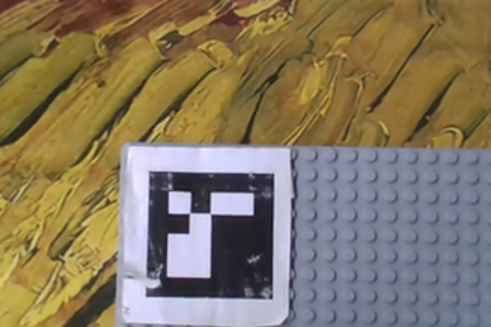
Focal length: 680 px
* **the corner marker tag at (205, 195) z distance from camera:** 26.9 centimeters
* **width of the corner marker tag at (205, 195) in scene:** 6.7 centimeters
